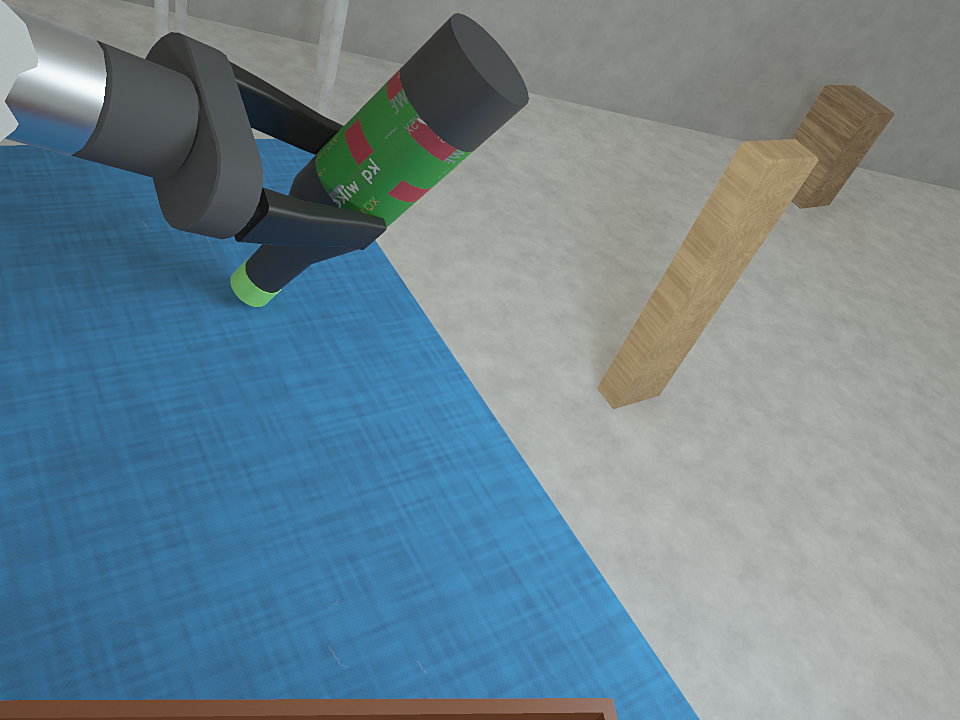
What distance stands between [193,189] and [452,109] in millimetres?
137

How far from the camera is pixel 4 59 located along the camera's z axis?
29.1 centimetres

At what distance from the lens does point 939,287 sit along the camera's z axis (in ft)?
8.24

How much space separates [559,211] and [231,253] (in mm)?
1661

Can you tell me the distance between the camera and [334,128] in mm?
466

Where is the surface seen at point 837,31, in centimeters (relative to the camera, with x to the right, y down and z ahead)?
(121.4, -111.5, 262.4)

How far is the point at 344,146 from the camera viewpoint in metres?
0.44

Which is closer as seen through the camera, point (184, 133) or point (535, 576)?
point (184, 133)

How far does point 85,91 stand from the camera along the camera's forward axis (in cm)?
31.9

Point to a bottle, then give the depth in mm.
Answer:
[399, 144], 420 mm

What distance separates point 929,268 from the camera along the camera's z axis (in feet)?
8.50

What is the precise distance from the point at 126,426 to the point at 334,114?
1868 millimetres

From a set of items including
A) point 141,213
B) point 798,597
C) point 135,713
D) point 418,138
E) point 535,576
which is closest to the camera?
point 135,713

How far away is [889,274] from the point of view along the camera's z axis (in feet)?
8.11

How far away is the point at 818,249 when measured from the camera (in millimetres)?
2447

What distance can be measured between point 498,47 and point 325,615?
32.1 centimetres

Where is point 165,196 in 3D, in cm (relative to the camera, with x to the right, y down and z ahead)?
(-15.4, -8.0, 37.8)

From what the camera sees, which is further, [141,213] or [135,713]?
[141,213]
